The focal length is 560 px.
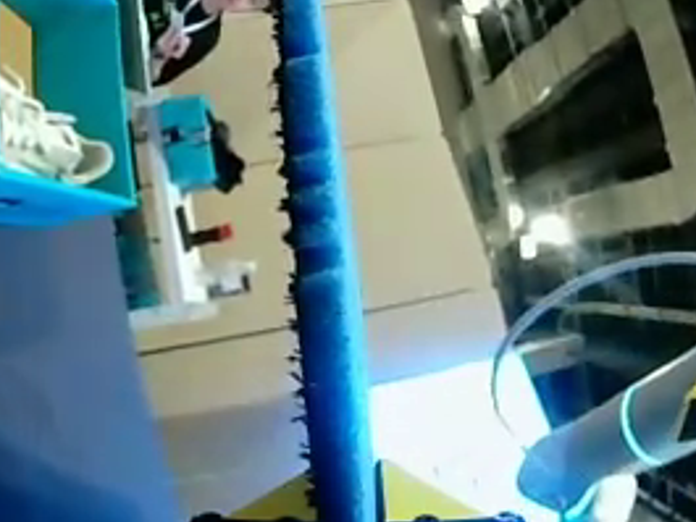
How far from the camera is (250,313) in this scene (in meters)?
2.29

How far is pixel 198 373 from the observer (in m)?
2.21

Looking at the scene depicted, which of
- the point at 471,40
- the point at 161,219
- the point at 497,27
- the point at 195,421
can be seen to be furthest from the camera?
the point at 471,40

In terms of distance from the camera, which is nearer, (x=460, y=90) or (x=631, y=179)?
(x=631, y=179)

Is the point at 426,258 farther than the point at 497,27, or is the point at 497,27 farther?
the point at 497,27

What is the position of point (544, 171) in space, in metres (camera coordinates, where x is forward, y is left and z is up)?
(5.563, -2.077, 0.939)

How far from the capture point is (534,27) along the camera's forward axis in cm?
499.4

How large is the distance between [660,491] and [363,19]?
5290 mm

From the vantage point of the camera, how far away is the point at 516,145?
591.2cm

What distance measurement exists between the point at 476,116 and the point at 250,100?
429.2cm

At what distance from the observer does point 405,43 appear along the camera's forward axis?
269.3 centimetres

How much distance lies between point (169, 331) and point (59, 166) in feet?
5.95

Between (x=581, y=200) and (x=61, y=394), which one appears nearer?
(x=61, y=394)

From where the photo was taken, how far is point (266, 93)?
2536mm

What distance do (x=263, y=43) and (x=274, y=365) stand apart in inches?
60.26

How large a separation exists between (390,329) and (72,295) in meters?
1.68

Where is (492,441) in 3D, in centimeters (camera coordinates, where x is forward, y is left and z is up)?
(179.3, -49.2, -62.4)

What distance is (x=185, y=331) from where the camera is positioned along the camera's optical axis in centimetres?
224.6

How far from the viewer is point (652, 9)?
361.2 cm

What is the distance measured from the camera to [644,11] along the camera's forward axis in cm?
370.8

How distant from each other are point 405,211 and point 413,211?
0.118 feet

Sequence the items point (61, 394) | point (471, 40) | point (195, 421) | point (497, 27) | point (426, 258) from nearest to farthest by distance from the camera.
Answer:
point (61, 394) < point (195, 421) < point (426, 258) < point (497, 27) < point (471, 40)

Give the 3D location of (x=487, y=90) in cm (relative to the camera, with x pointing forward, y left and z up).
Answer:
(599.1, -158.1, 194.4)
